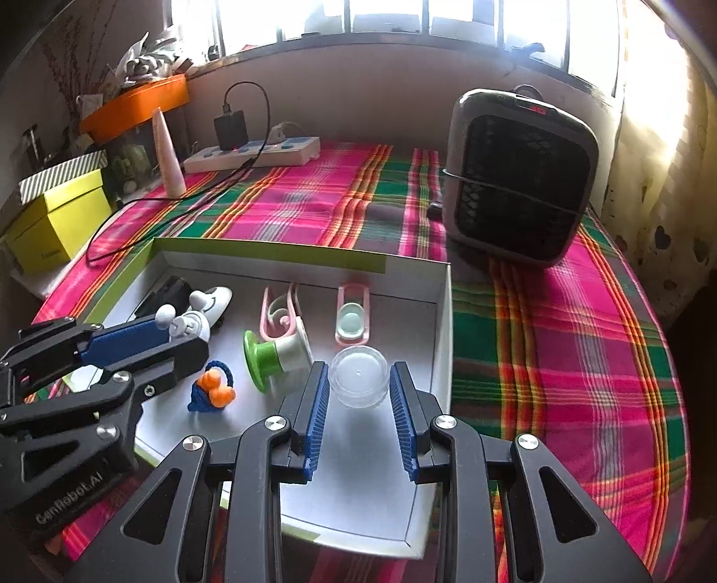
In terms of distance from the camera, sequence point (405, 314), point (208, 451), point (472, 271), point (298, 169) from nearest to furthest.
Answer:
point (208, 451) → point (405, 314) → point (472, 271) → point (298, 169)

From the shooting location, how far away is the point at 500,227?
182mm

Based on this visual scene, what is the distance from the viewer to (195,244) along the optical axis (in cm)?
18.8

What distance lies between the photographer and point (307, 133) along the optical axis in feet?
1.524

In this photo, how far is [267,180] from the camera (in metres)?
0.324

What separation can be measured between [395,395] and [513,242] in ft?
0.516

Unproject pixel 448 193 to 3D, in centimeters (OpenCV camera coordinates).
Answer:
(7.1, -8.3, 19.2)

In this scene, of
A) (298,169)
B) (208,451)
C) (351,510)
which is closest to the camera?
(208,451)

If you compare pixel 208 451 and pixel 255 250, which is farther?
pixel 255 250

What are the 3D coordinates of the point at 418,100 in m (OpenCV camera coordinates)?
(0.111, -0.353, 0.383)

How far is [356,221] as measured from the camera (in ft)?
0.810

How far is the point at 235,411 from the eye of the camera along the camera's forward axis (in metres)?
0.131

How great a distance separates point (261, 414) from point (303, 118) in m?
0.523

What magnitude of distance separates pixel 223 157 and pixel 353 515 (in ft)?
1.576

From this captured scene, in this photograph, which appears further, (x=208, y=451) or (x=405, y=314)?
(x=405, y=314)

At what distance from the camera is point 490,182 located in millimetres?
165

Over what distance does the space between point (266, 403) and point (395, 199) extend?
0.771 ft

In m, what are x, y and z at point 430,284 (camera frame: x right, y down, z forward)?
(0.045, -0.010, 0.162)

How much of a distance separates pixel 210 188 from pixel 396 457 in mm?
391

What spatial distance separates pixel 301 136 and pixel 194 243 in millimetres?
345

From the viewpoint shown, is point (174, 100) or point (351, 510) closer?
point (351, 510)

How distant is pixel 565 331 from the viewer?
0.158 m

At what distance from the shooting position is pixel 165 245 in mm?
196
